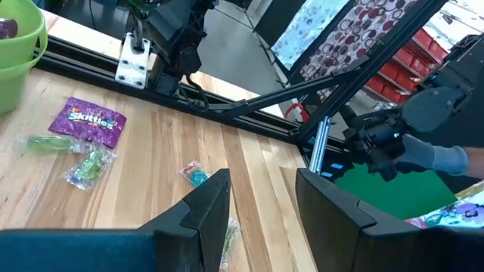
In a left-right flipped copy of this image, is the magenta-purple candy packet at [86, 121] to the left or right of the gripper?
right

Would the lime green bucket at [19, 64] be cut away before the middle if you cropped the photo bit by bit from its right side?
no

